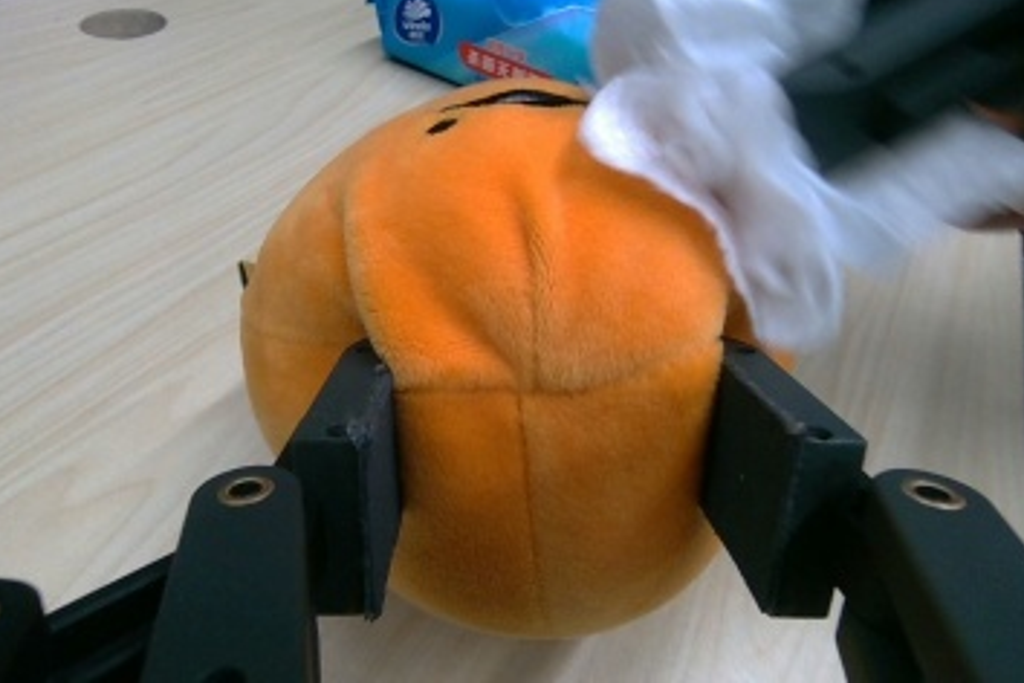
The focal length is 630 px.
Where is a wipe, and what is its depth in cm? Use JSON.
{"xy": [698, 50], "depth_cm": 9.1}
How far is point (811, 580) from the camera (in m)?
0.072
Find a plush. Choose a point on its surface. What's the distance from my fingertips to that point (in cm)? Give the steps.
Where the fingertips would meet: at (545, 377), depth ≈ 11.4 cm
Plush: at (467, 247), depth ≈ 8.3 cm
Ahead = object depth - fingertip depth = 8.3 - 11.4 = -3.1 cm
Right of the fingertips ≈ -1.3 cm
Down from the fingertips ≈ -1.9 cm
Distance = √(ahead² + right² + down²) = √((-3.1)² + (-1.3)² + (-1.9)²) = 3.9 cm
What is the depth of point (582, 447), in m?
0.083
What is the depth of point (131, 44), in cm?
37.3
